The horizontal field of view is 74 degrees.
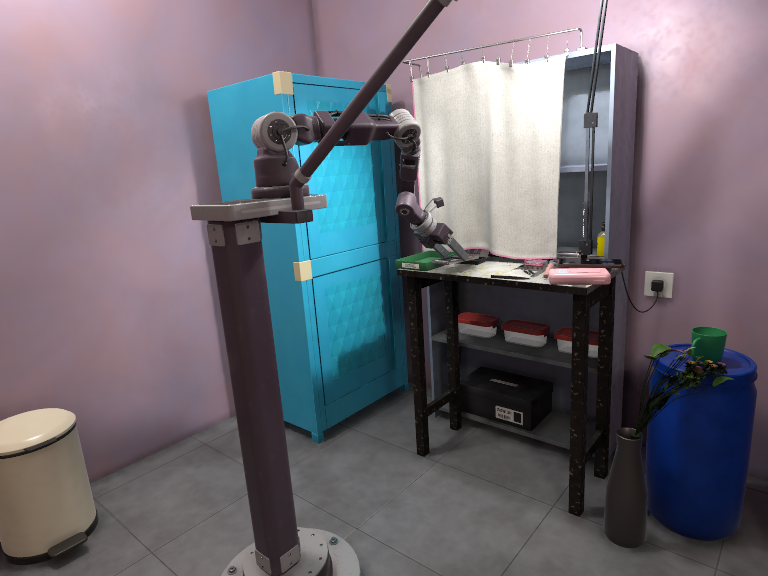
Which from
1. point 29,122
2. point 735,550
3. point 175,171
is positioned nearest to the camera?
point 735,550

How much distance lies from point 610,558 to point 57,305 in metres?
1.833

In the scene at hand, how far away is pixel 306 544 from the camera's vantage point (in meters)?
1.294

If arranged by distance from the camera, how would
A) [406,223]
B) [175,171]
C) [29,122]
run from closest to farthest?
1. [29,122]
2. [175,171]
3. [406,223]

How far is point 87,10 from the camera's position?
166.1 cm

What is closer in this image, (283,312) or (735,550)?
(735,550)

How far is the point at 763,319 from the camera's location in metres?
1.498

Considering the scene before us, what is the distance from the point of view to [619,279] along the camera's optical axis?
1.637m

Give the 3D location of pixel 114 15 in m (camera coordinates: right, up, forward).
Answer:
(-0.918, 0.928, 1.724)

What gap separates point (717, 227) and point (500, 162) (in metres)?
0.674

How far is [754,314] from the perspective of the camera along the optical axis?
1510mm

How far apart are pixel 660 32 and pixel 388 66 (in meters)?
1.121

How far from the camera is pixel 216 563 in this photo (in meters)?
1.400

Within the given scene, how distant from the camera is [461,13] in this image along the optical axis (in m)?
1.895

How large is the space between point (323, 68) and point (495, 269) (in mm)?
1427

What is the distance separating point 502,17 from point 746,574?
1.818m

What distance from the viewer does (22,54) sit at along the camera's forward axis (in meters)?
1.541

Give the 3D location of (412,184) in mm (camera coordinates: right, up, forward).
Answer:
(80, 292, 1429)

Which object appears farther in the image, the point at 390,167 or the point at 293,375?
the point at 390,167

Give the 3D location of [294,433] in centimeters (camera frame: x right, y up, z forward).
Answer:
(-36.6, -59.5, 207.1)

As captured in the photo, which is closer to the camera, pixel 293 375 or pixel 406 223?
pixel 293 375

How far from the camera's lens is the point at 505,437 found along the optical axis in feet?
6.344

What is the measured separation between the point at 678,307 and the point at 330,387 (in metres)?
1.260
